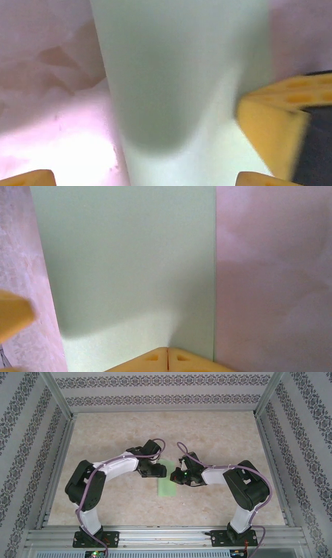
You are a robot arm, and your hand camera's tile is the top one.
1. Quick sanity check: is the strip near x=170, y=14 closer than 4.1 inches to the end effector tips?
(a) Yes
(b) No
a
